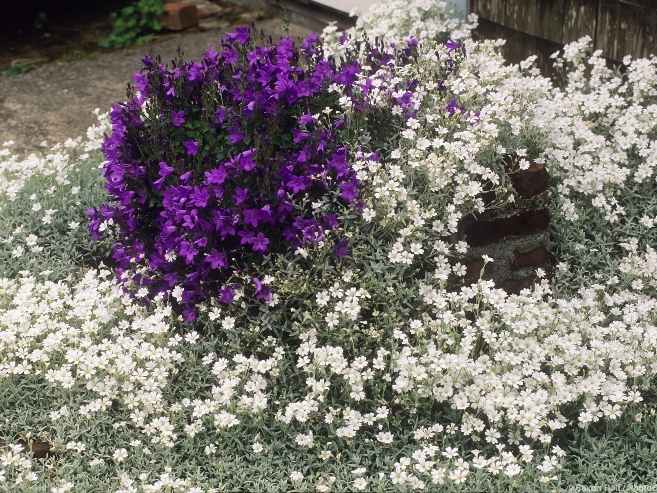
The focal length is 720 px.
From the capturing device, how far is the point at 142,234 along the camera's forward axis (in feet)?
12.2

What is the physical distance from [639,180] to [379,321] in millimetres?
1961

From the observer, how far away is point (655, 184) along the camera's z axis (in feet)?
14.2

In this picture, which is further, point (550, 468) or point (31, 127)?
point (31, 127)

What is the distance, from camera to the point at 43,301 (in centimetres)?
363

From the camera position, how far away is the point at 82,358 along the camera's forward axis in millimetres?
3185

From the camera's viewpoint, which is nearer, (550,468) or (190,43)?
(550,468)

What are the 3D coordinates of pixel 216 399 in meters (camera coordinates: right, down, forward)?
(-0.48, 0.65, 3.11)

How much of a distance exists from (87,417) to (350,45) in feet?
8.65

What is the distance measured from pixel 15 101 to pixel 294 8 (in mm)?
3260

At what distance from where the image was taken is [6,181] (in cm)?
465

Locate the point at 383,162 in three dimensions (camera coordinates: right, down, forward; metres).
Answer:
(0.29, -0.45, 3.88)

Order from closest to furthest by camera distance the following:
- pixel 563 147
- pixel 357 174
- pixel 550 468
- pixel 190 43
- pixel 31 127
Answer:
pixel 550 468 < pixel 357 174 < pixel 563 147 < pixel 31 127 < pixel 190 43

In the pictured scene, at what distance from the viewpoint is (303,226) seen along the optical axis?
3.37m

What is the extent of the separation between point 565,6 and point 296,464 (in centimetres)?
394

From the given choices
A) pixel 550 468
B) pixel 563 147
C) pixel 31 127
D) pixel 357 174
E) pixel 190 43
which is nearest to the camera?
pixel 550 468

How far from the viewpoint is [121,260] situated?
3826mm

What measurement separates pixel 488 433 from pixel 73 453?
1.70 metres

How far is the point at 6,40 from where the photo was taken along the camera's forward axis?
9.04 m

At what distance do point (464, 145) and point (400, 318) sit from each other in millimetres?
993

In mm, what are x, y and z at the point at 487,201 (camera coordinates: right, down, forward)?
(836, -237, 3786)

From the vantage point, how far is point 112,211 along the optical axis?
3.65 meters

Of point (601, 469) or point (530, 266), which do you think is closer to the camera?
point (601, 469)
